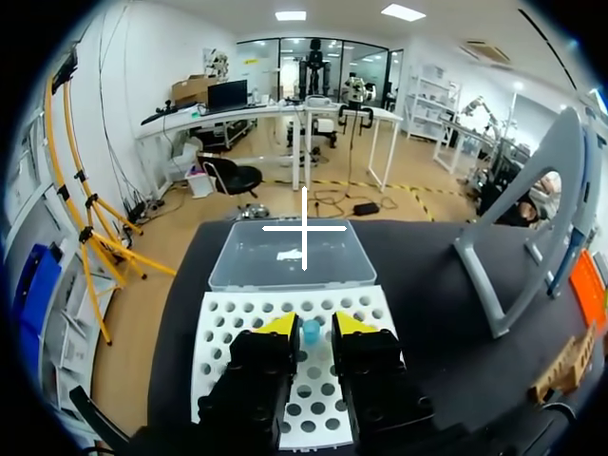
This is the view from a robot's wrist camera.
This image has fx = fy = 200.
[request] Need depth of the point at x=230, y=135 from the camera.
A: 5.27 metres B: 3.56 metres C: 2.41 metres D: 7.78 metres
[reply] C
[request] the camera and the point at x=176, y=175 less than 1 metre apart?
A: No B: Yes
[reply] A
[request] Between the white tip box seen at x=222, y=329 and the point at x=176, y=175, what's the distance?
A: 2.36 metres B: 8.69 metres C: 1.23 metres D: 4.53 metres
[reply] A
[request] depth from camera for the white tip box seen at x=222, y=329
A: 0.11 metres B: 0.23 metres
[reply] A
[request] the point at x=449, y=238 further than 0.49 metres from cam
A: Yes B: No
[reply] B
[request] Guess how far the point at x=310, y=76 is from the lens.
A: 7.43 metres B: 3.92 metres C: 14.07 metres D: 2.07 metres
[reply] D
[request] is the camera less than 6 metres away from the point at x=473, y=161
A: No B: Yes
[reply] B
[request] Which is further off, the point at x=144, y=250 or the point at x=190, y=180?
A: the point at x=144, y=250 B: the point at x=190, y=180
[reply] B
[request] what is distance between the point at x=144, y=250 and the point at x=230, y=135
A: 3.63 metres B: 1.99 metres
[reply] B
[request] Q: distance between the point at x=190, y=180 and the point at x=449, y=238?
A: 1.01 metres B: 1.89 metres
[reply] B
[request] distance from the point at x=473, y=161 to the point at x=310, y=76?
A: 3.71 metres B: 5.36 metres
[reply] A
